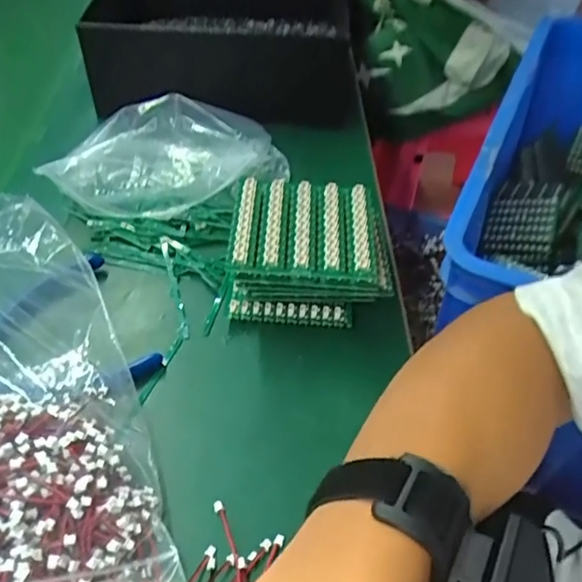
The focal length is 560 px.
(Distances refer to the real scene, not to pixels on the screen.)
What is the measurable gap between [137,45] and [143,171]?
22.9 centimetres

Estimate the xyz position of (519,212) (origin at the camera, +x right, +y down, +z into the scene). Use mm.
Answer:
(292, -101, 716)

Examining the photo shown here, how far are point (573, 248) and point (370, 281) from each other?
608 mm

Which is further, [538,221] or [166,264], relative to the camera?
[538,221]

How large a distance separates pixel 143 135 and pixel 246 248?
0.166m

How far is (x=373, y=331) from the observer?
1.213ft

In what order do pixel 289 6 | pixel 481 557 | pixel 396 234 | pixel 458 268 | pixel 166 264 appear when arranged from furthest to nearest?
1. pixel 396 234
2. pixel 289 6
3. pixel 458 268
4. pixel 166 264
5. pixel 481 557

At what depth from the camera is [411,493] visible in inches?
8.43

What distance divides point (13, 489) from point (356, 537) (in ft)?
0.501

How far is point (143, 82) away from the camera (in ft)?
2.037

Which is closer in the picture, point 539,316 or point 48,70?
point 539,316

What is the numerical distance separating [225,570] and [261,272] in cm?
15.7

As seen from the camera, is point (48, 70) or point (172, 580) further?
point (48, 70)

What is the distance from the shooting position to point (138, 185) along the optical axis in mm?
442

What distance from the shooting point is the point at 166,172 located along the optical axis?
445 mm

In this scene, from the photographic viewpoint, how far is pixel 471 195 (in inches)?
21.70

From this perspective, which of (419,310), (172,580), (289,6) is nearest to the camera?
(172,580)

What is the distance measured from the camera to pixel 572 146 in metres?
0.883

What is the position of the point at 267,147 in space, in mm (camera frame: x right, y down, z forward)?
(-20, -121, 472)

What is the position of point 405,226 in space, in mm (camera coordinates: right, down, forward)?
(219, -123, 1069)

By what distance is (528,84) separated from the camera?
69.2cm

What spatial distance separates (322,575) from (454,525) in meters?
0.056

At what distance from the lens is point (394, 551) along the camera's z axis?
7.84 inches
